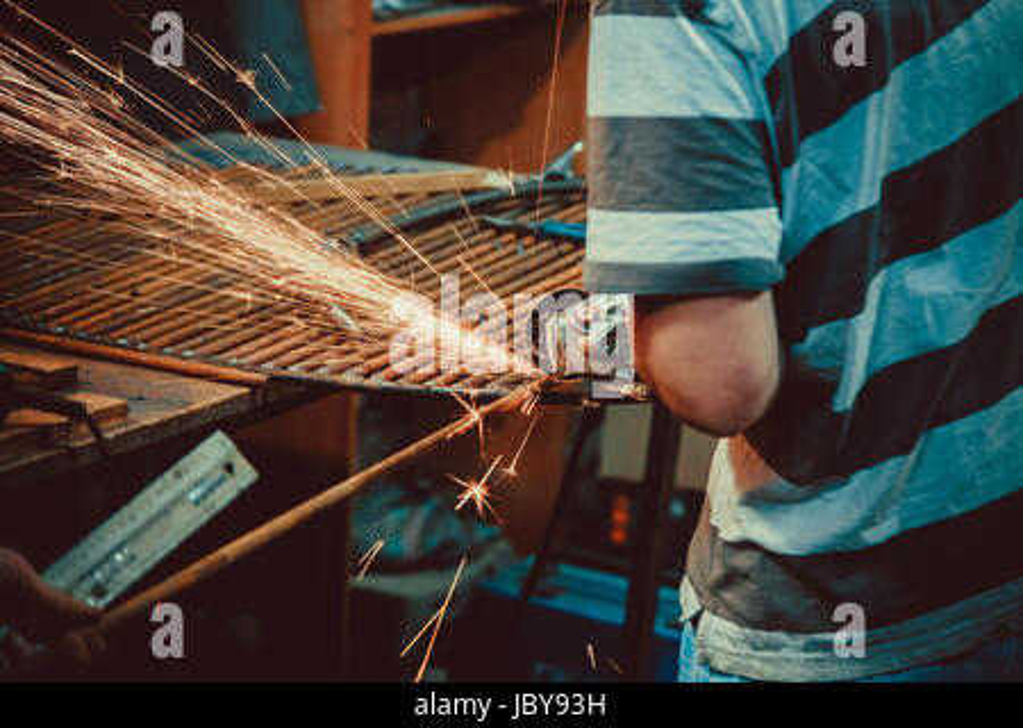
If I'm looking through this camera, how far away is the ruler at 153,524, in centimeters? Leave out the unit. 119.6
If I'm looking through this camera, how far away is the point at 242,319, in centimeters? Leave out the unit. 122.7
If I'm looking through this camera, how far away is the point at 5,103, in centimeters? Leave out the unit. 149.3
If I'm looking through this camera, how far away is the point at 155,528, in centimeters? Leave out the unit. 119.5
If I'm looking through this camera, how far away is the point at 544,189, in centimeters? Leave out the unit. 155.0
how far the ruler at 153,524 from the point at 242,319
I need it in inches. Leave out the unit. 7.2
